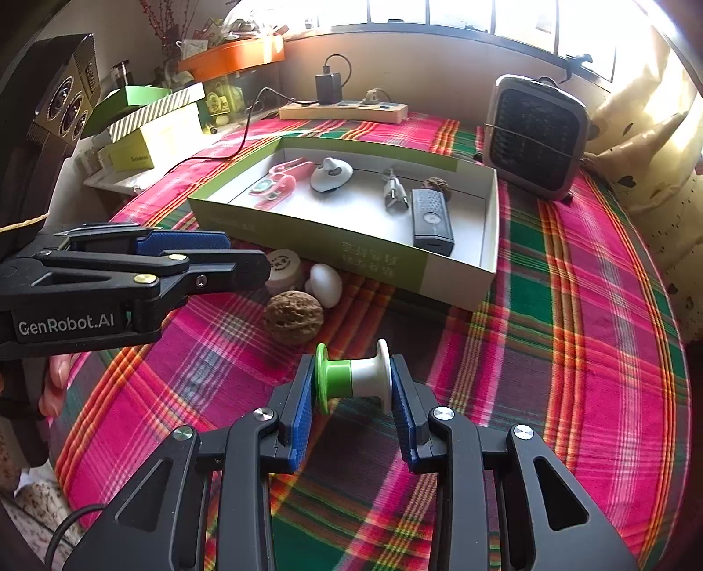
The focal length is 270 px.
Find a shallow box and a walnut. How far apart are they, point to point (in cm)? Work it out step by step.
Shallow box: pixel (367, 240), depth: about 14.5 cm
Walnut: pixel (294, 318), depth: about 13.1 cm
Offset across the image: about 5.5 cm
Depth offset = 14.5 - 13.1 = 1.4 cm
Straight-line distance = sqrt(offset across the image^2 + depth offset^2) = sqrt(5.5^2 + 1.4^2) = 5.7 cm
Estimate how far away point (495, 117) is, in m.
0.21
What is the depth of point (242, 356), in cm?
14.3
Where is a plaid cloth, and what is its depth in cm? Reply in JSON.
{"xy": [570, 348], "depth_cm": 13.1}
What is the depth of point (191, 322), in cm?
15.9
